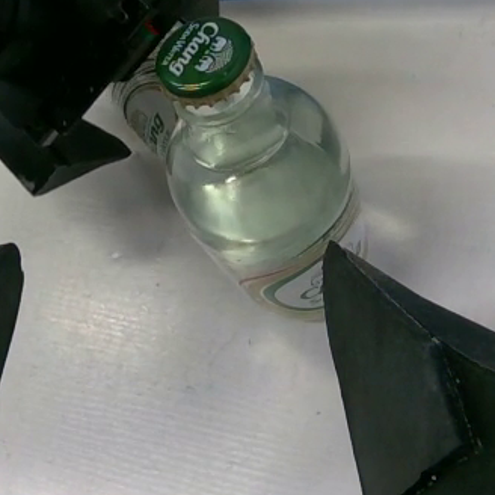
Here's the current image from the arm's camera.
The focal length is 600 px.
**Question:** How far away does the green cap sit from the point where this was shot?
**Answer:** About 16.1 cm from the camera.

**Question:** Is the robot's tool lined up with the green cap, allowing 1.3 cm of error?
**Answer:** no

